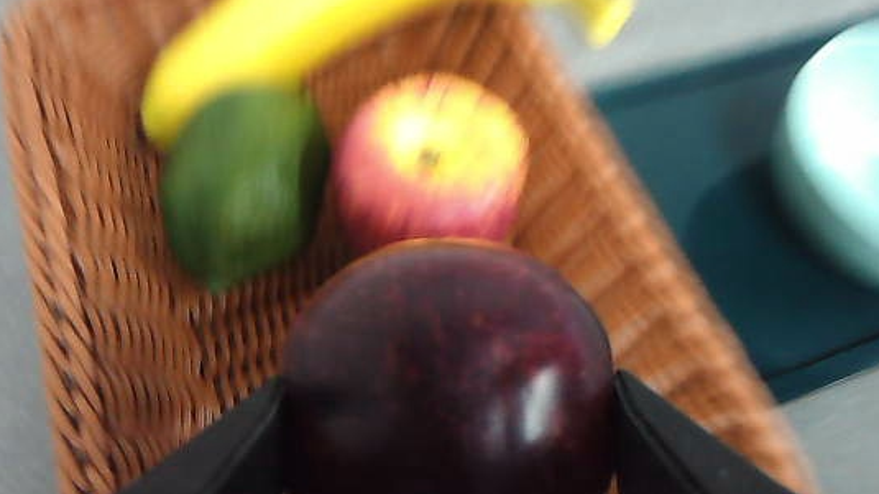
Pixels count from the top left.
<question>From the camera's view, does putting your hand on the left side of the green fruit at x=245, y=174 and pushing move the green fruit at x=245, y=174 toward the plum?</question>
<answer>yes</answer>
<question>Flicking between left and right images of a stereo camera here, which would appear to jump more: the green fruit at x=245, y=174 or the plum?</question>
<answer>the plum</answer>
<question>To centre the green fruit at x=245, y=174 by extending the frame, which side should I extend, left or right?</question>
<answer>left</answer>
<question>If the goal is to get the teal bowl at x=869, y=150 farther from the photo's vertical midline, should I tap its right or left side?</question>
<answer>left</answer>
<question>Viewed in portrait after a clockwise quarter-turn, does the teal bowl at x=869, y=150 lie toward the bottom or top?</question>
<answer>bottom</answer>
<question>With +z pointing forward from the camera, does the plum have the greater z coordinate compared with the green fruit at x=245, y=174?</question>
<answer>no</answer>
